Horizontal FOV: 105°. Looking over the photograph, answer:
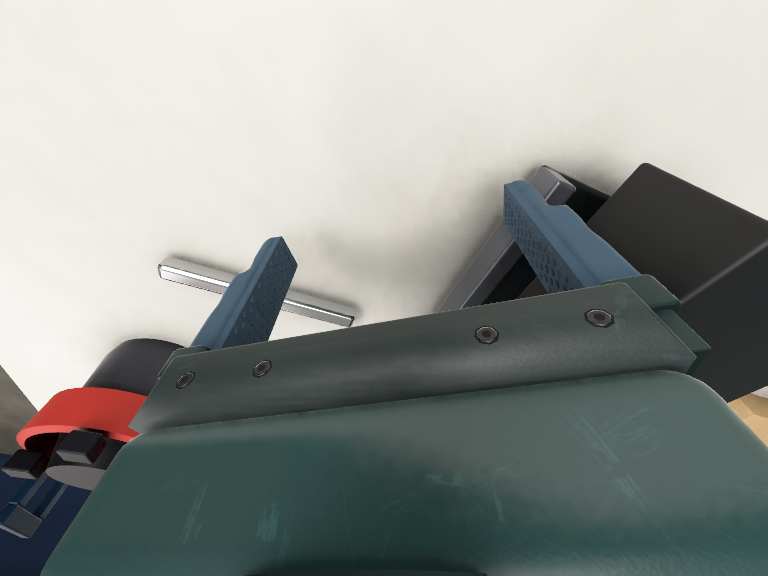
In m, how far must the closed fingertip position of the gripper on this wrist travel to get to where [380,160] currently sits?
0.04

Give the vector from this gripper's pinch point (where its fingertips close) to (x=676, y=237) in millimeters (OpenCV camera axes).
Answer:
(94, 14, -53)

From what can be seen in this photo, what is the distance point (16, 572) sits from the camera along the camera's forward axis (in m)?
2.19

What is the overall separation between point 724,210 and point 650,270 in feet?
0.08

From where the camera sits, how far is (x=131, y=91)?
5.62 inches

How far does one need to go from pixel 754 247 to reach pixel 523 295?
8.5cm

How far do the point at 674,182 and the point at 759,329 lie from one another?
0.185 ft

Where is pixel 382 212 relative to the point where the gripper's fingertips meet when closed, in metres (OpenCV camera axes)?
(-0.004, -0.017, 0.032)

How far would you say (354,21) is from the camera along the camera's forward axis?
12.5cm

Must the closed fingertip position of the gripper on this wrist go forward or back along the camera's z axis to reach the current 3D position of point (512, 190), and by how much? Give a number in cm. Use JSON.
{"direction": "back", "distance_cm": 2.3}

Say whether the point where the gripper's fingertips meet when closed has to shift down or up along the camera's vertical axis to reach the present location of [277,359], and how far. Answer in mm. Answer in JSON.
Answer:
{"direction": "down", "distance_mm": 47}

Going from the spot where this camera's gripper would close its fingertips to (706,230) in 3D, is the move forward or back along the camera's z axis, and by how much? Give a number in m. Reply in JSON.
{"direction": "back", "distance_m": 0.060}

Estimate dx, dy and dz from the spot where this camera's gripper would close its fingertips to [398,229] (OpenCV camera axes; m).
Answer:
(0.006, -0.007, 0.040)

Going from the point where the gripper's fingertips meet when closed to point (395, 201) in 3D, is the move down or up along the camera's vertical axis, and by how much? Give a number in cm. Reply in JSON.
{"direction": "up", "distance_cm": 2.2}

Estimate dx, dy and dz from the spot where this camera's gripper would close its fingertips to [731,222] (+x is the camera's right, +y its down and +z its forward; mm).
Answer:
(97, 11, -65)

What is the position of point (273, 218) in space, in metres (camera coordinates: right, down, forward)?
(-0.070, -0.044, 0.186)

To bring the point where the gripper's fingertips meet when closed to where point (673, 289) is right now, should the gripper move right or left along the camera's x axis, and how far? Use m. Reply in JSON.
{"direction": "right", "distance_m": 0.089}

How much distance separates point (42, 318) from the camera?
0.822ft

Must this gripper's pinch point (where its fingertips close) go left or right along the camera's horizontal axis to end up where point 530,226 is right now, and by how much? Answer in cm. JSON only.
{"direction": "right", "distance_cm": 5.1}

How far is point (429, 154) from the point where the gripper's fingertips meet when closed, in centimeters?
4.8
